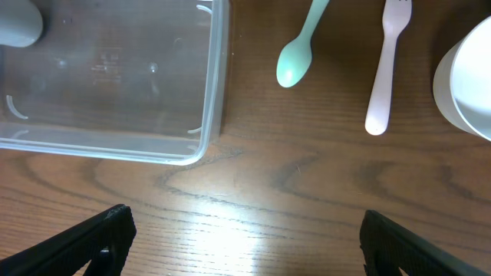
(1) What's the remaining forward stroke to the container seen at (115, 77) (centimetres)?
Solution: Roughly 22.8 centimetres.
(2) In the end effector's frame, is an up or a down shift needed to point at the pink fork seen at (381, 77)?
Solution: Up.
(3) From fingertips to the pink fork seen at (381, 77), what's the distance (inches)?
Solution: Roughly 9.4 inches.
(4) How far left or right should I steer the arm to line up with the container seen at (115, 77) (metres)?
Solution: 0.155 metres left.
